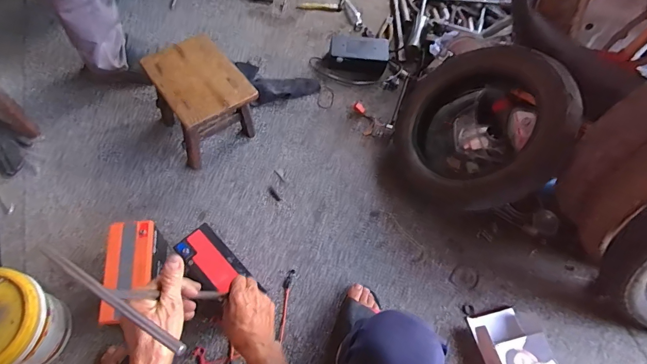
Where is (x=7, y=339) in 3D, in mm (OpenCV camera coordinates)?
(-538, 269, 564)

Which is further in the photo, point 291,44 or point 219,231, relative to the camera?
point 291,44

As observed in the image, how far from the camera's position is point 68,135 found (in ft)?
2.961

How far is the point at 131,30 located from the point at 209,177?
56.9 cm

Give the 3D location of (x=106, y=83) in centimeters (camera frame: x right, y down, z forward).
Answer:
(-61.9, -27.8, 99.4)

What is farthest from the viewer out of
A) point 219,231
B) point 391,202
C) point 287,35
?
point 287,35

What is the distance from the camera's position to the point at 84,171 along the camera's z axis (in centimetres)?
86.7

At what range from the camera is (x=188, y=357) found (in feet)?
2.366

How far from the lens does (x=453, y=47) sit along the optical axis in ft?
3.625

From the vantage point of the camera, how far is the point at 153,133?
932 millimetres

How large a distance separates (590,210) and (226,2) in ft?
3.721

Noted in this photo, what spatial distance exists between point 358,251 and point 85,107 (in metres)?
0.833

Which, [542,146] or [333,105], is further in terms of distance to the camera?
[333,105]

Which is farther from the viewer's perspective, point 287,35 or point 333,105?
point 287,35

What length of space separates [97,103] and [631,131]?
1.178 m

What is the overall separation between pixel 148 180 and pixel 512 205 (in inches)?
36.06

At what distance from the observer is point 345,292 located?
0.817 m

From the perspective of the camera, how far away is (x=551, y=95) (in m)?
0.748

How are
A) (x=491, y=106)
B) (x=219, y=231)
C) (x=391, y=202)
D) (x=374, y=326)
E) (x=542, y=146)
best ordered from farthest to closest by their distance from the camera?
1. (x=491, y=106)
2. (x=391, y=202)
3. (x=219, y=231)
4. (x=542, y=146)
5. (x=374, y=326)

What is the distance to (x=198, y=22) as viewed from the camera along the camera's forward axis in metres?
1.138

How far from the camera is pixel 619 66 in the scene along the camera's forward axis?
841 mm

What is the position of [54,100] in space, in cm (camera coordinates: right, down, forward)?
(-74.9, -22.5, 95.7)

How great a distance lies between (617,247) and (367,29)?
0.872 metres
